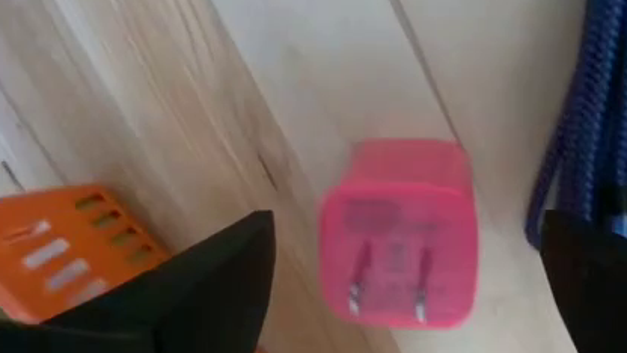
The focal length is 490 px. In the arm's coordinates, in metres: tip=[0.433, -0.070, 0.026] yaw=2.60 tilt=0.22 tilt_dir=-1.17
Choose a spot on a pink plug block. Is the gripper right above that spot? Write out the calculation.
Pink plug block: at (395, 234)
Where the gripper would land: (413, 233)
Offset right in the image ≈ -0.003 m
Offset up in the image ≈ 0.002 m
Image right, in the arm's axes = (cos(yaw), sin(yaw)) = (cos(2.60), sin(2.60)) = (-0.857, 0.516)
Image up, in the arm's axes = (-sin(yaw), cos(yaw)) = (-0.516, -0.857)
Move = offset right × image right + offset up × image up = -0.003 × (-0.857, 0.516) + 0.002 × (-0.516, -0.857) = (0.002, -0.003) m
Goal = tip + move = (0.433, -0.070) + (0.002, -0.003) = (0.435, -0.073) m
Length of the move = √(0.002² + (-0.003)²) = 0.004 m
Lined up (within 0.02 m)? 0.004 < 0.02, so yes
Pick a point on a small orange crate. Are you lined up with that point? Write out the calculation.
Small orange crate: at (18, 248)
Where the gripper would land: (413, 233)
Offset right in the image ≈ -0.091 m
Offset up in the image ≈ -0.004 m
Image right, in the arm's axes = (cos(yaw), sin(yaw)) = (cos(2.60), sin(2.60)) = (-0.857, 0.516)
Image up, in the arm's axes = (-sin(yaw), cos(yaw)) = (-0.516, -0.857)
Move = offset right × image right + offset up × image up = -0.091 × (-0.857, 0.516) + (-0.004) × (-0.516, -0.857) = (0.080, -0.044) m
Goal = tip + move = (0.433, -0.070) + (0.080, -0.044) = (0.513, -0.114) m
Length of the move = √(0.080² + (-0.044)²) = 0.091 m
Lined up (within 0.02 m)? 0.091 ≥ 0.02, so no
